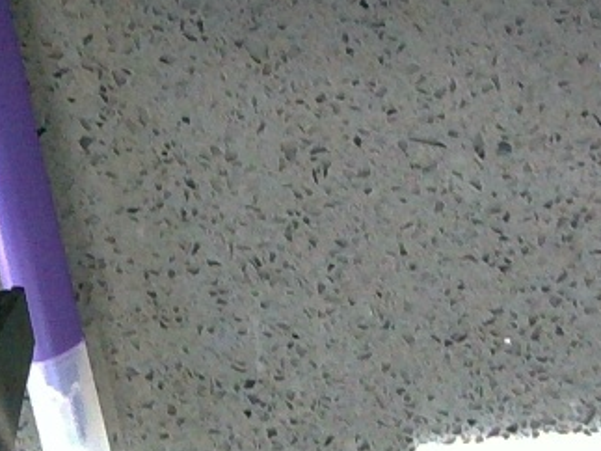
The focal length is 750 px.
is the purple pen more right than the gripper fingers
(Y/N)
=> N.
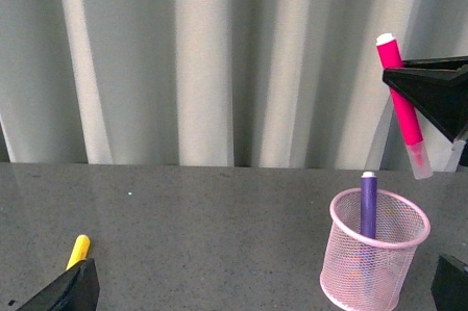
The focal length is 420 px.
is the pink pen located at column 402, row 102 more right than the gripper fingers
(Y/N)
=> Y.
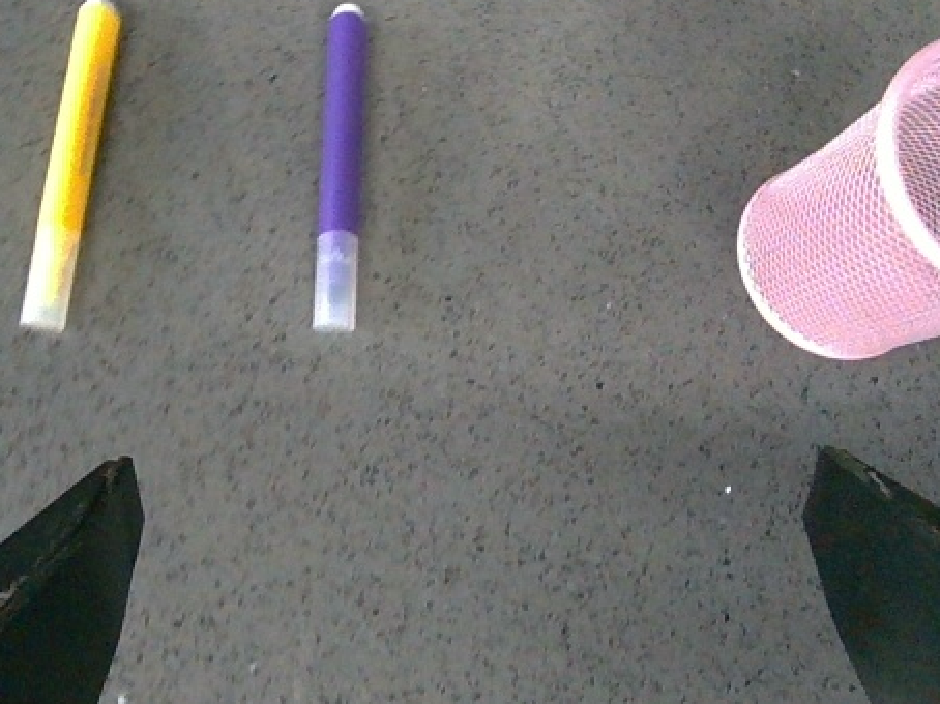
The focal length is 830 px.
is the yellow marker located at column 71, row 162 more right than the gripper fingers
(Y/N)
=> N.
